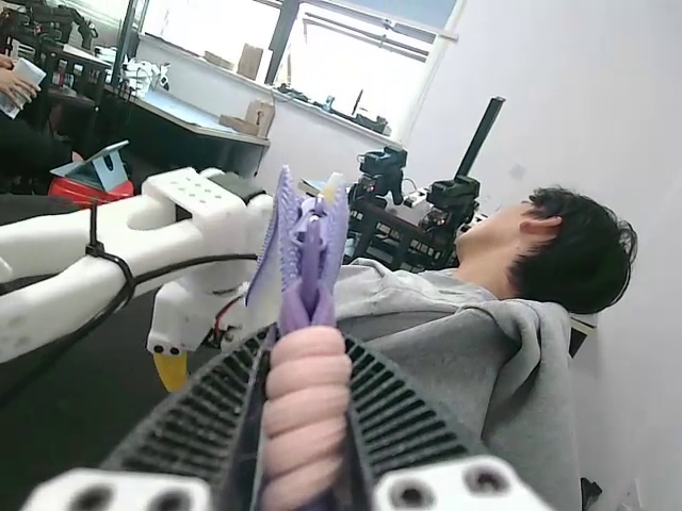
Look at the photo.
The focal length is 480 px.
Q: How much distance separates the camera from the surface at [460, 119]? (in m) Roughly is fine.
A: 1.90m.
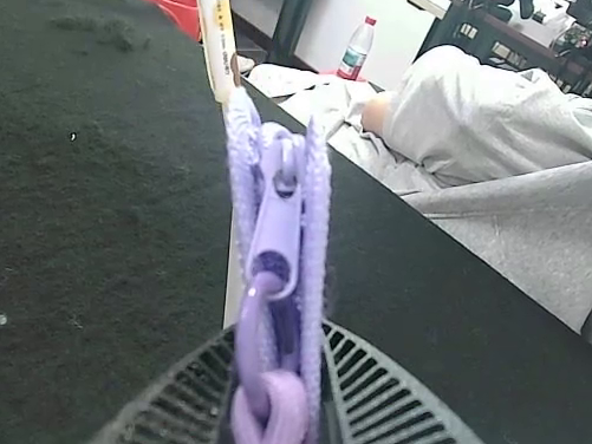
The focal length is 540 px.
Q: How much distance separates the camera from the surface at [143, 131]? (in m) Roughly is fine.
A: 0.49m.
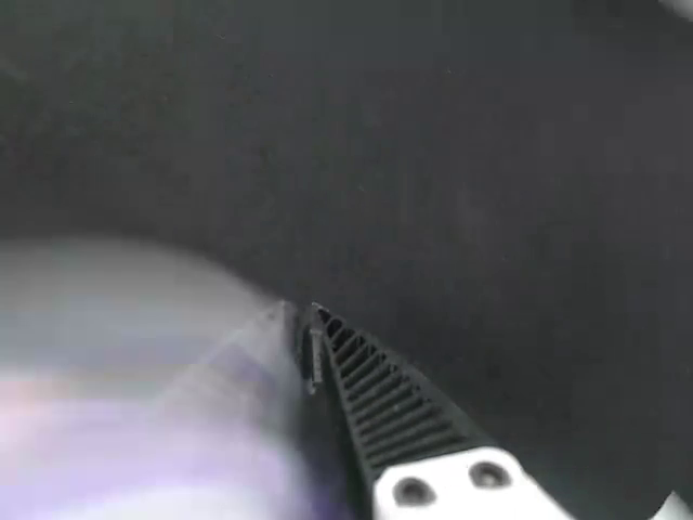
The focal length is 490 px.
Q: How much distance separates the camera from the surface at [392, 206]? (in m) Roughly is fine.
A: 0.17m.
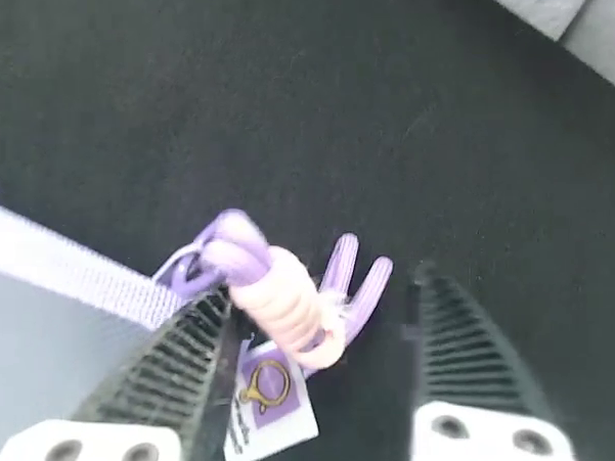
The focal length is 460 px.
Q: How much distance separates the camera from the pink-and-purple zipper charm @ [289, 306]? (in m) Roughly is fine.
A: 0.12m.
